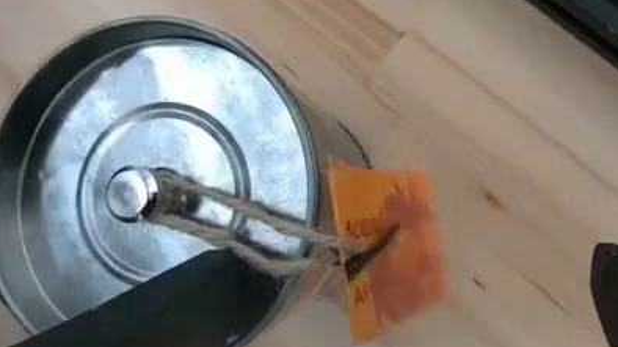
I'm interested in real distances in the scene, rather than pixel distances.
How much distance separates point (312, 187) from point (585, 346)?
122mm

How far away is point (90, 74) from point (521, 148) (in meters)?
0.137

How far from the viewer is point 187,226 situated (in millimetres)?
115

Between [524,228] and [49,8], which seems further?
[49,8]

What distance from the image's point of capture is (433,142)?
0.182 meters

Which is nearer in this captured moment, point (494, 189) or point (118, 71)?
point (118, 71)

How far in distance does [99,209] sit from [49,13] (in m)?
0.141

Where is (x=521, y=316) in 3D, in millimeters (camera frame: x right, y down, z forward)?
(74, 50, 169)

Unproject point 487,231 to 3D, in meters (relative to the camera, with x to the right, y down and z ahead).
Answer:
(0.064, 0.021, 0.175)

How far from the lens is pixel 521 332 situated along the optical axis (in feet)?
0.554

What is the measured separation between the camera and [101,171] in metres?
0.127

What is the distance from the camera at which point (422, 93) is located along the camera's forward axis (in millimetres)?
185

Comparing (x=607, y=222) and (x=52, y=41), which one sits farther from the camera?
(x=52, y=41)

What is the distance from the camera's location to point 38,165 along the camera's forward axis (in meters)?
0.131

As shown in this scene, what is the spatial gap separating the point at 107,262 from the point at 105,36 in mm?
53

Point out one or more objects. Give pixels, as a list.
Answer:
- orange tag (391, 252)

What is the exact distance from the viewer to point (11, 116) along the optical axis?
5.04 inches

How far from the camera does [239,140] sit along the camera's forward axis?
0.117 m
